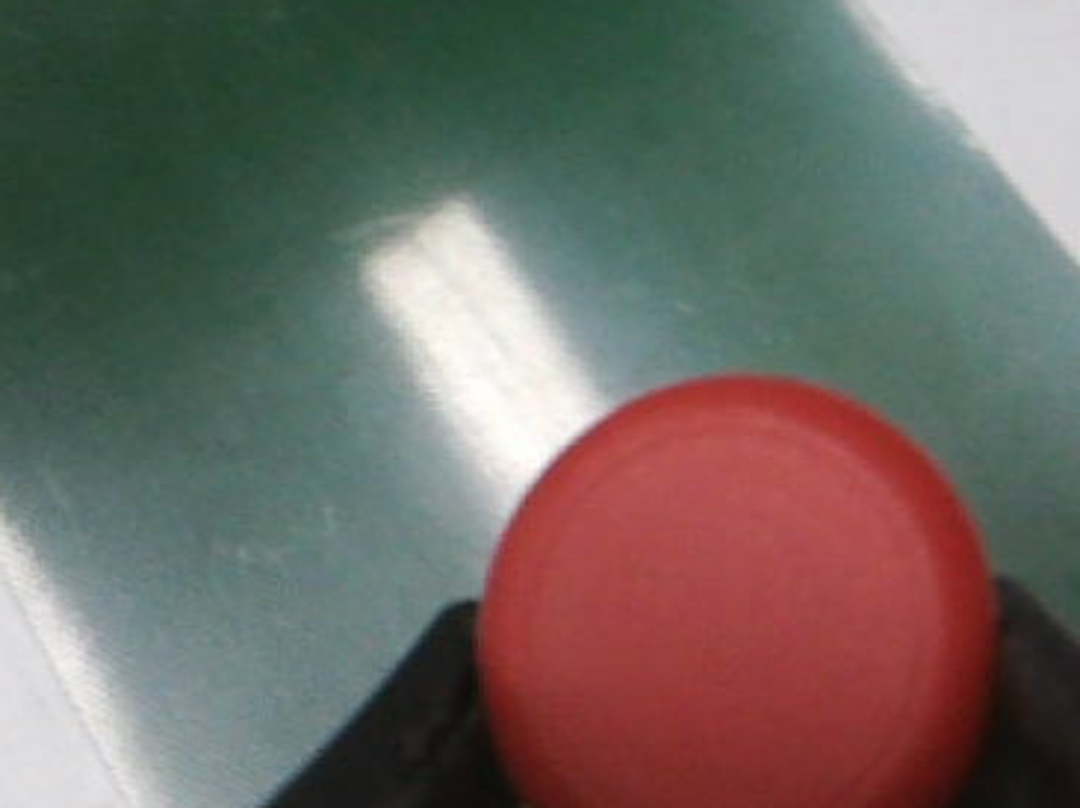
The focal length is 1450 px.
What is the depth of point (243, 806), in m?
0.193
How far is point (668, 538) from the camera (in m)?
0.106
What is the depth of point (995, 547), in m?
0.199
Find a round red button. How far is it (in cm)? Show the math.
Pixel: (736, 629)
Edge pixels: (479, 645), (992, 645)
Apparent size = 992 - 479 = 513 px
True size ≈ 3.5 cm
Depth = focal length · true size / apparent size = 1450 · 3.5 / 513 = 9.9 cm
